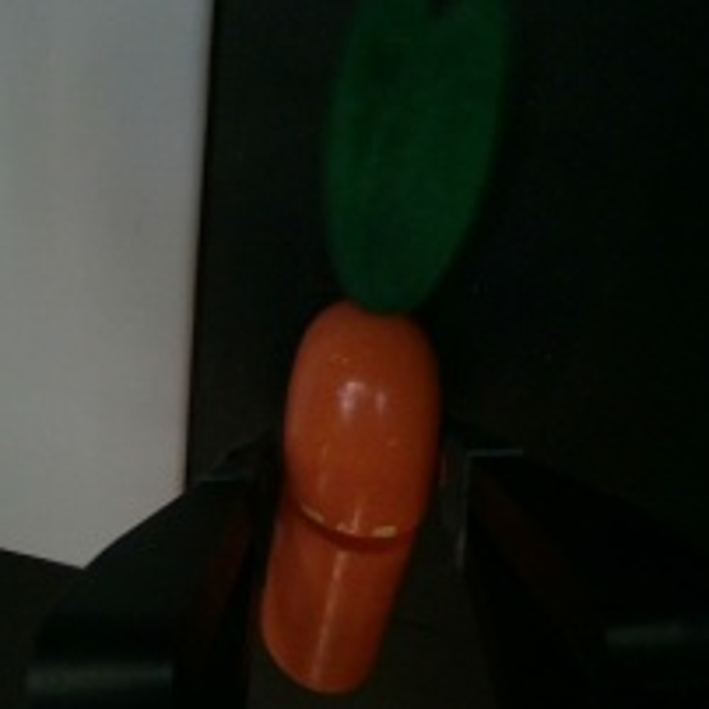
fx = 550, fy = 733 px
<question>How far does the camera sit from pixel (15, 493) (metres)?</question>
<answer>approximately 0.161 metres</answer>
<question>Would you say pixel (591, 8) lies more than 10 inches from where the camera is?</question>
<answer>no</answer>
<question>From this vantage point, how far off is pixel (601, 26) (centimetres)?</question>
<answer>approximately 12.0 centimetres</answer>
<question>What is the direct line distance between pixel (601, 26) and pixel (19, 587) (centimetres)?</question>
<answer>approximately 20.2 centimetres</answer>
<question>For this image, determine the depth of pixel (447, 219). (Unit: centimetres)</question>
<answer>approximately 12.8 centimetres</answer>
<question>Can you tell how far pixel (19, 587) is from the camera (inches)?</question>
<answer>approximately 6.8 inches</answer>
